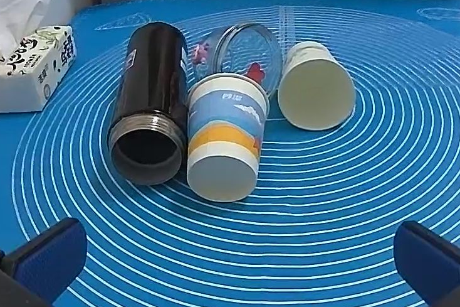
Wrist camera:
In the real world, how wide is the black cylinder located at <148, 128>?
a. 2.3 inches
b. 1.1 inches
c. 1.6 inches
a. 2.3 inches
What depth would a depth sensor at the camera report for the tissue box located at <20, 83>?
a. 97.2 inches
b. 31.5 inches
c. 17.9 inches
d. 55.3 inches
c. 17.9 inches
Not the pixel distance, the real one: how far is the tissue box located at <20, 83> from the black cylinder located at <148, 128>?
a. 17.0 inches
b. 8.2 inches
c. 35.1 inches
b. 8.2 inches
